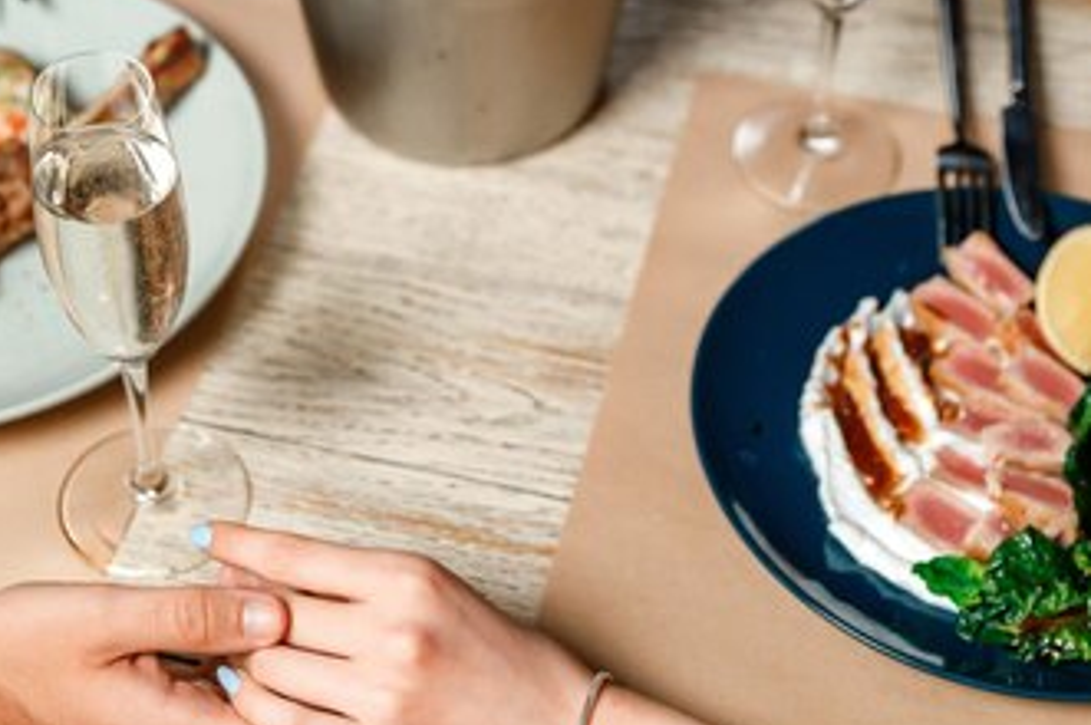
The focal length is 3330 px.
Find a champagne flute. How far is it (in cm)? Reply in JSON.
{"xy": [123, 308], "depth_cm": 121.6}
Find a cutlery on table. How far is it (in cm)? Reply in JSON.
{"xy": [1023, 110], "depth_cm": 143.8}
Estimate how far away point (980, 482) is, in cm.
125.0
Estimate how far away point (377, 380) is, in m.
1.359
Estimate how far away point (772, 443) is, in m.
1.305
